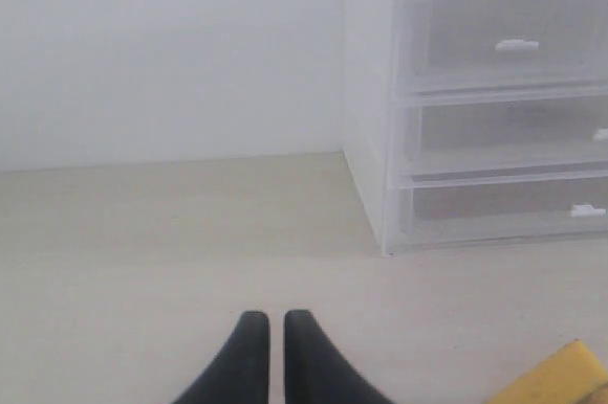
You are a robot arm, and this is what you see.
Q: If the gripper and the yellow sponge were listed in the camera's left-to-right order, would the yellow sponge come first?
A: no
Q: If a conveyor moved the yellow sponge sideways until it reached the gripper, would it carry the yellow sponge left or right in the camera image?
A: left
